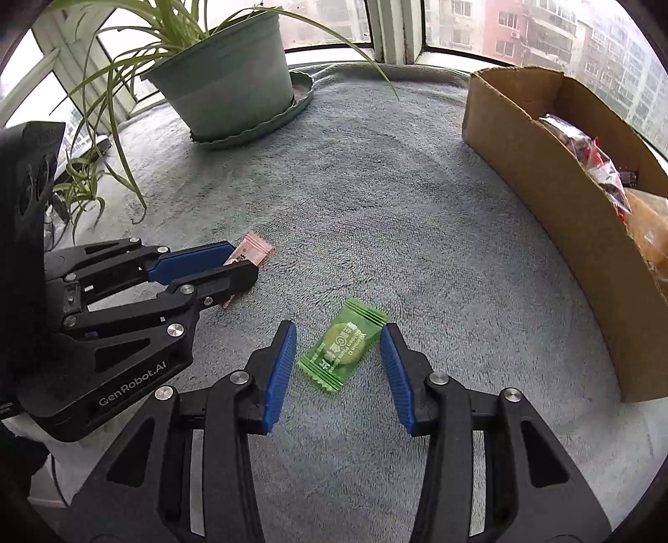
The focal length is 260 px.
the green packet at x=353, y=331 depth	12.4 cm
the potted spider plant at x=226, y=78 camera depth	15.6 cm
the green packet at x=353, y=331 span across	2.2 cm
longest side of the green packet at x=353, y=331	4.6 cm
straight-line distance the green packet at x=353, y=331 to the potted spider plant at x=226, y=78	21.3 cm
